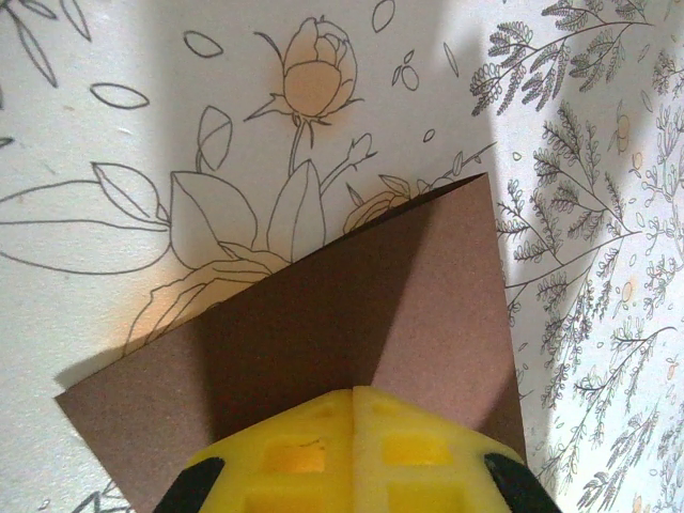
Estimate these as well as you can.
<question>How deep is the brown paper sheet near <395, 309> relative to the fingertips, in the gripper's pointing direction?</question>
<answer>~0.012 meters</answer>
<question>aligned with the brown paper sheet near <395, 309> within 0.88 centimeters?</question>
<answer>no</answer>
